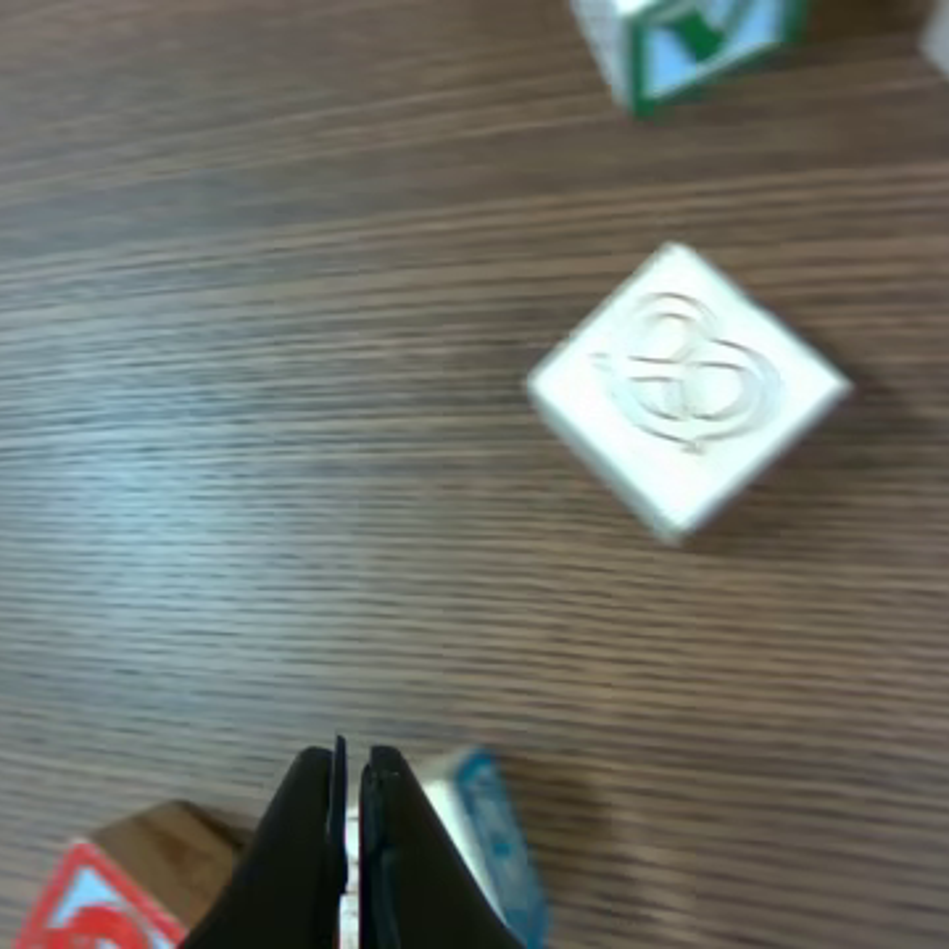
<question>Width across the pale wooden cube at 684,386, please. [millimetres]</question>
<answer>about 31 millimeters</answer>
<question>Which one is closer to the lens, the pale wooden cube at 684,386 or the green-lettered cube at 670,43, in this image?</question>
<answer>the pale wooden cube</answer>
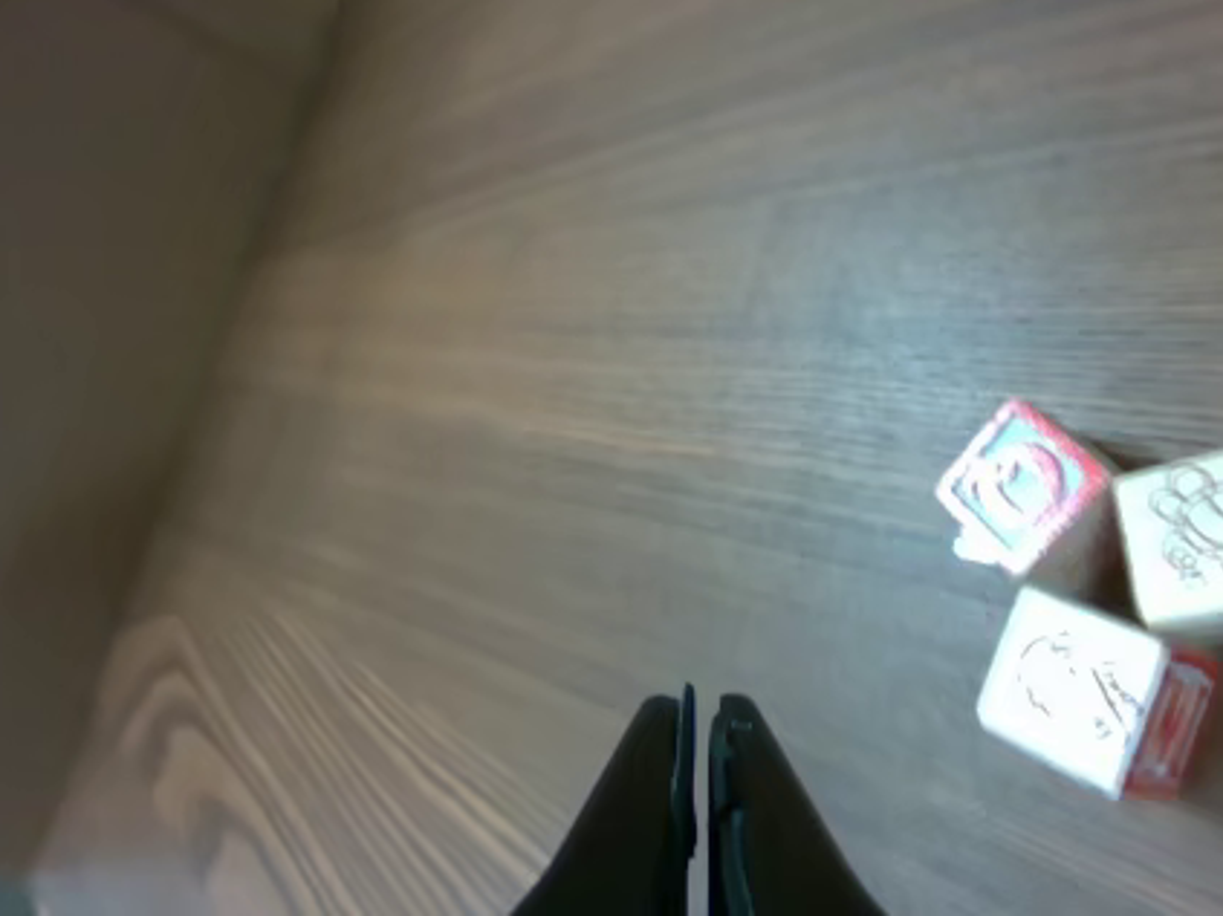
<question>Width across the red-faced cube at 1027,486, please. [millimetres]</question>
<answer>about 37 millimeters</answer>
